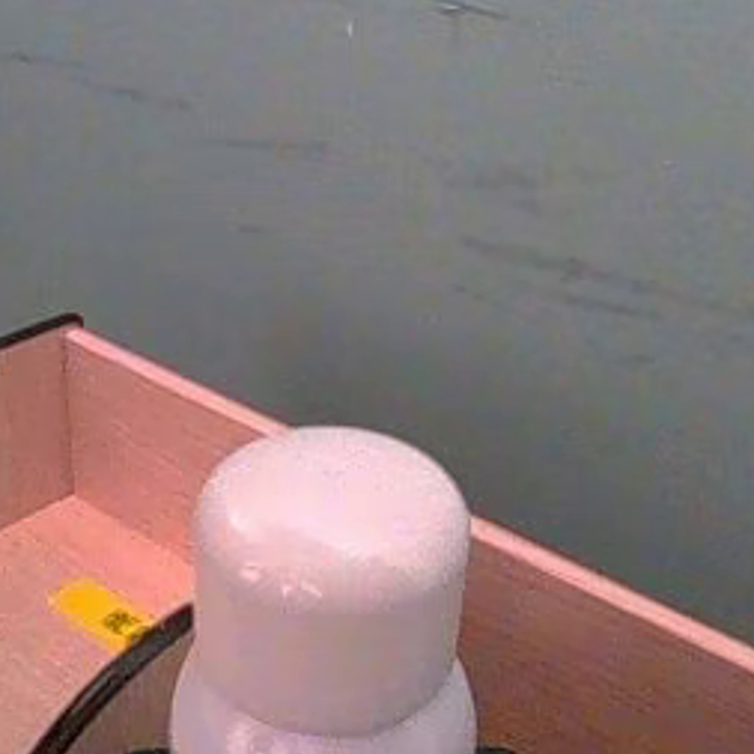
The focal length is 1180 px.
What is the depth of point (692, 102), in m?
0.269
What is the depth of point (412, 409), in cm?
35.8
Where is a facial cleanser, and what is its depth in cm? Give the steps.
Location: (320, 695)
Edges: (168, 733), (475, 733)
Size in the image = 475 − 168 = 307 px
Physical size ≈ 3.8 cm
Depth = focal length × physical size ÷ size in the image = 1180 × 3.8 ÷ 307 = 14.6 cm
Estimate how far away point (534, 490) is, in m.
0.342
